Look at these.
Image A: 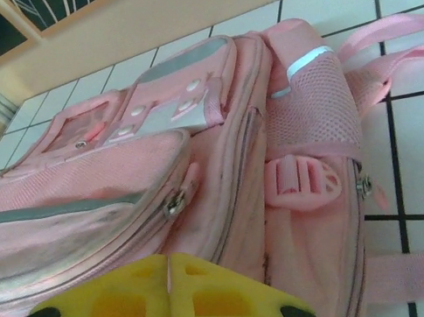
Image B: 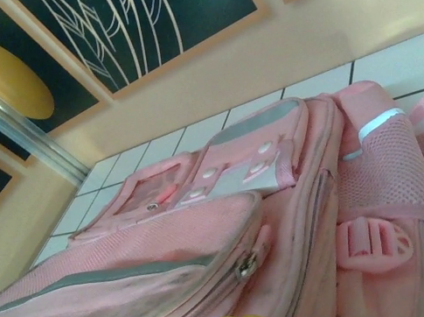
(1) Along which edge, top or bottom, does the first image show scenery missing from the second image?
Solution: bottom
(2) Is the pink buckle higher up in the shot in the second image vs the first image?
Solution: no
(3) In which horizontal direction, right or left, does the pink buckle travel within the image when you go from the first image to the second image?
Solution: right
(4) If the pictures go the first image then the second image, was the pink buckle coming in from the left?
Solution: yes
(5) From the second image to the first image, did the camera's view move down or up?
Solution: down
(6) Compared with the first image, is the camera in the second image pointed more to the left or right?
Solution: left
